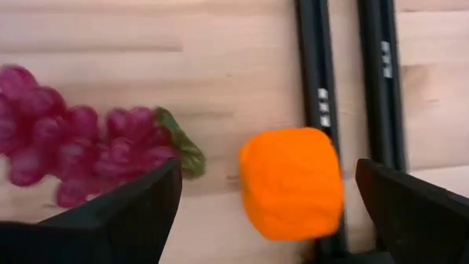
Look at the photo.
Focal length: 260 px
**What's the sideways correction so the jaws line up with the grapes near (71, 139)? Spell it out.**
Left: twelve centimetres

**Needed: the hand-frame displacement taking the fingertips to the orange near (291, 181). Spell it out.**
Right: two centimetres, then down: four centimetres, then forward: five centimetres

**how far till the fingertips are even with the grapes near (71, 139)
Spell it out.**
Five centimetres

